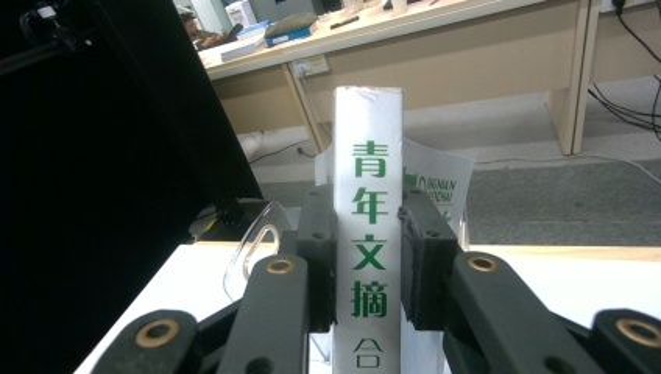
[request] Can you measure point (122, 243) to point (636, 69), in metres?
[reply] Approximately 2.115 m
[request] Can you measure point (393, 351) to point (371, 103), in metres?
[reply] Approximately 0.068 m
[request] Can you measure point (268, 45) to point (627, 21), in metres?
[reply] Approximately 1.438 m
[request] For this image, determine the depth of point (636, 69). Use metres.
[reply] Approximately 1.230 m
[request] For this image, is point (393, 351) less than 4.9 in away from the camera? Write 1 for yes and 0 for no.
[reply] 1
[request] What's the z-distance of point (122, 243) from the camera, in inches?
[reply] Approximately 56.1 in
